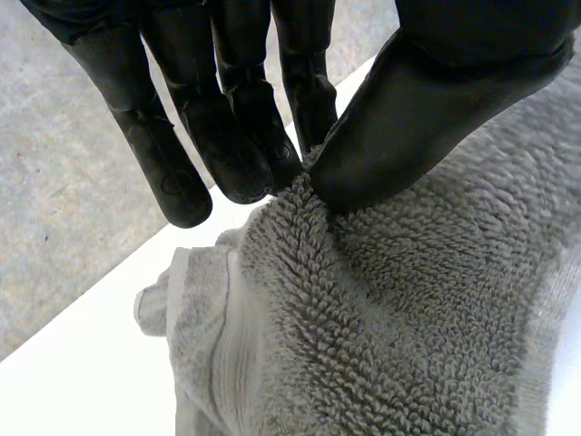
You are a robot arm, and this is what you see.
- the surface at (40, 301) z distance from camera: 51.9 cm.
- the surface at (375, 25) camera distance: 94.1 cm.
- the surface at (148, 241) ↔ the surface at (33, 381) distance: 24.9 cm.
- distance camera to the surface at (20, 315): 50.6 cm.
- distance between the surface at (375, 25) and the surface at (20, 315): 99.6 cm.
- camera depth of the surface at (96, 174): 55.8 cm.
